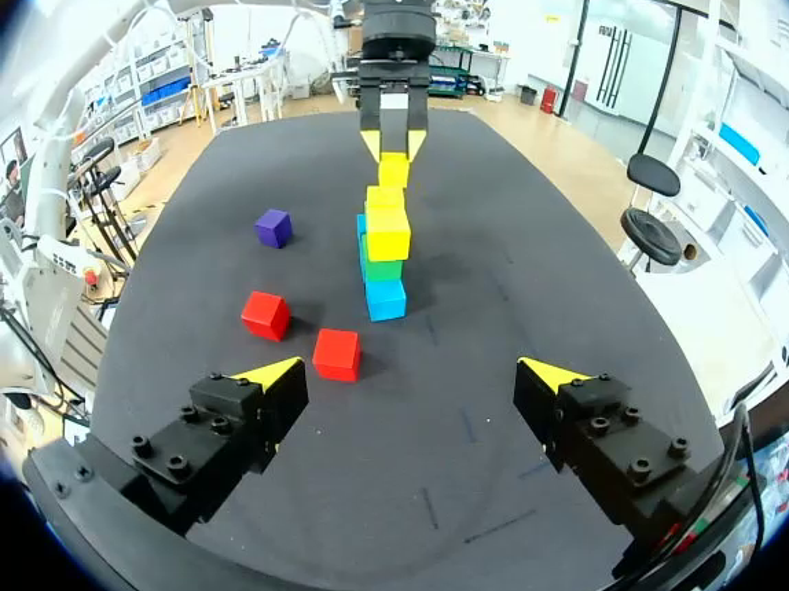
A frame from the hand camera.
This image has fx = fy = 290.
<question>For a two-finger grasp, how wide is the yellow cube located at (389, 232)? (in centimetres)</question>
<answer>3.0</answer>
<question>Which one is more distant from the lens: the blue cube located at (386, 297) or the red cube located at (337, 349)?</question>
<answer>blue cube</answer>
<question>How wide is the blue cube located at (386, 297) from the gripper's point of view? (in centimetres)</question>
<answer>3.3</answer>
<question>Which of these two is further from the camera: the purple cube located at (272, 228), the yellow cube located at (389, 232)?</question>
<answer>purple cube</answer>
